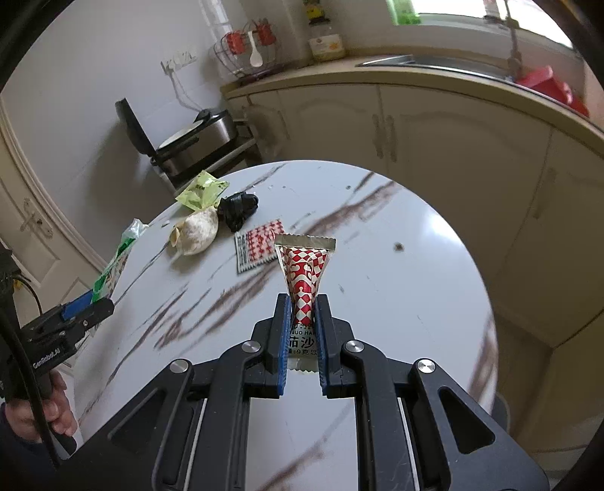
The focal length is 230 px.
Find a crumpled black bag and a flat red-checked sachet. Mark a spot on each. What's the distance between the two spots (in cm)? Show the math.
Crumpled black bag: at (238, 210), depth ≈ 28.7 cm
Flat red-checked sachet: at (260, 246), depth ≈ 25.7 cm
Difference across the image ≈ 5.7 cm
Depth difference = 28.7 - 25.7 = 3.0 cm
Straight-line distance = sqrt(difference across the image^2 + depth difference^2) = sqrt(5.7^2 + 3.0^2) = 6.4 cm
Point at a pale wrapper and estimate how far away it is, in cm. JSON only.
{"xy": [196, 230], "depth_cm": 27.2}
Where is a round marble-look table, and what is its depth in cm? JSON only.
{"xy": [396, 234], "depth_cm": 21.3}
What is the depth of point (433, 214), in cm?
21.4
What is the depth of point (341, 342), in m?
0.08
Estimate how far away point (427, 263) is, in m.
0.18
